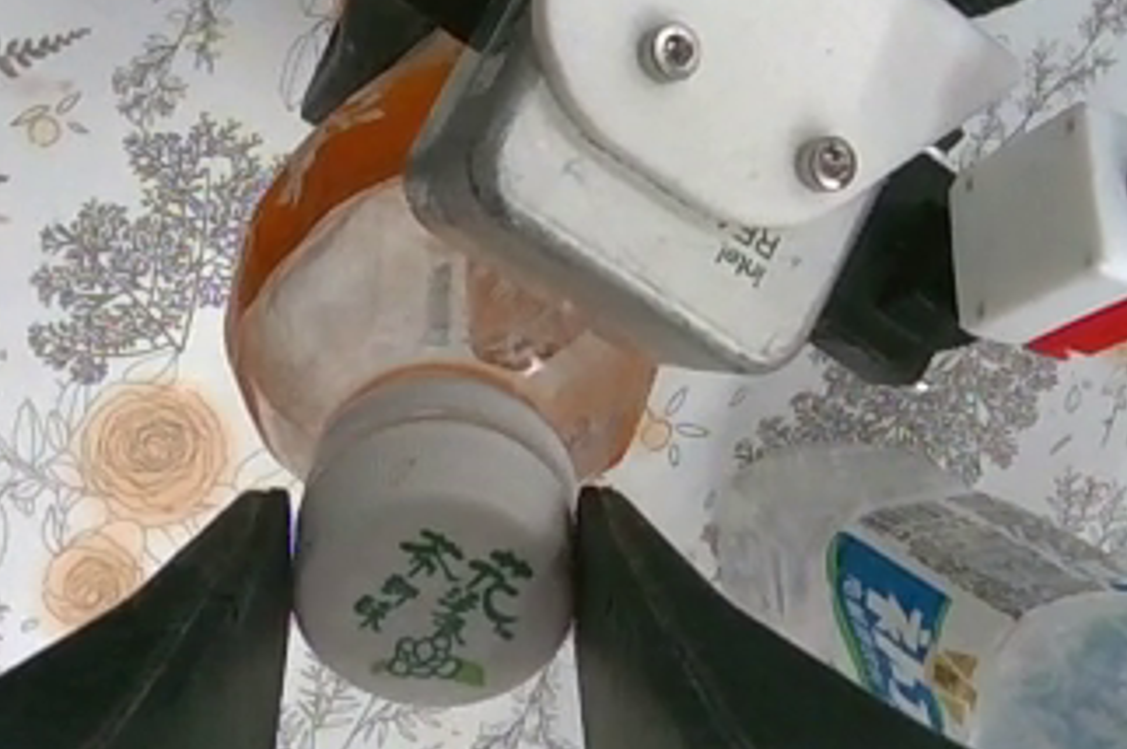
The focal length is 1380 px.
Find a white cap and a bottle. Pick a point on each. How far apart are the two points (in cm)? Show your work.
White cap: pixel (435, 505), depth ≈ 13.4 cm
Bottle: pixel (435, 397), depth ≈ 14.3 cm
Offset across the image ≈ 1.0 cm
Depth offset = 14.3 - 13.4 = 0.9 cm
Distance = sqrt(offset across the image^2 + depth offset^2) = sqrt(1.0^2 + 0.9^2) = 1.3 cm
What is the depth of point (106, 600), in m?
0.38
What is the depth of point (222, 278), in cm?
37.2
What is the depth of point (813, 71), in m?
0.14
